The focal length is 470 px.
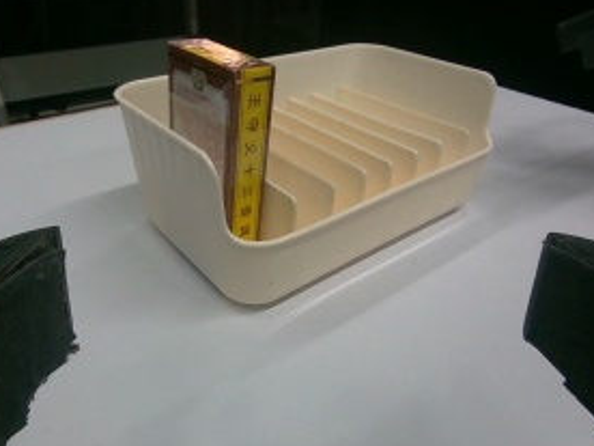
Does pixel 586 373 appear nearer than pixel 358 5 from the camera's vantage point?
Yes

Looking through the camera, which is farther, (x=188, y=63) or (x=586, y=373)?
(x=188, y=63)

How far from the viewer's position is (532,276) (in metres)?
0.30

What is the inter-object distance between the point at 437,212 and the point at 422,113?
87mm

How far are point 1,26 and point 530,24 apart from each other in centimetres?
160.8

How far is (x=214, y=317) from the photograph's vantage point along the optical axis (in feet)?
0.83

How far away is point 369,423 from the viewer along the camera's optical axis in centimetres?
20.8

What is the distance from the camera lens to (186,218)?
0.26 meters

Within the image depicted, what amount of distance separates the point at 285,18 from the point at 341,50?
166.0 centimetres

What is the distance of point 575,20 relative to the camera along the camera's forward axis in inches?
15.61

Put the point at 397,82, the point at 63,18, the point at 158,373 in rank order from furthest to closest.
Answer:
the point at 63,18 > the point at 397,82 > the point at 158,373

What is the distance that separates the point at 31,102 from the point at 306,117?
5.734 feet

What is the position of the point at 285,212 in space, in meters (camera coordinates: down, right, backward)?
(-0.006, -0.007, -0.244)

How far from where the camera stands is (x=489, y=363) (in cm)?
24.2

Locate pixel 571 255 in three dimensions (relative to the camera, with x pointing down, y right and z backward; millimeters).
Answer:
(5, 46, -83)

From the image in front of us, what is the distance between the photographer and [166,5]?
6.045ft

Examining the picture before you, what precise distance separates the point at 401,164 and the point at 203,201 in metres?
0.14

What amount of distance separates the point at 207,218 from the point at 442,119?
0.704 ft

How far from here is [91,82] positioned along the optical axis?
5.893ft

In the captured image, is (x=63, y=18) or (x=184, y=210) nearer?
(x=184, y=210)

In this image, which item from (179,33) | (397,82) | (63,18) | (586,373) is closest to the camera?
(586,373)

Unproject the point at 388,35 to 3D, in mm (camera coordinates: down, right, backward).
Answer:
(-466, 224, -1193)

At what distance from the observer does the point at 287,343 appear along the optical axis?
0.24 meters
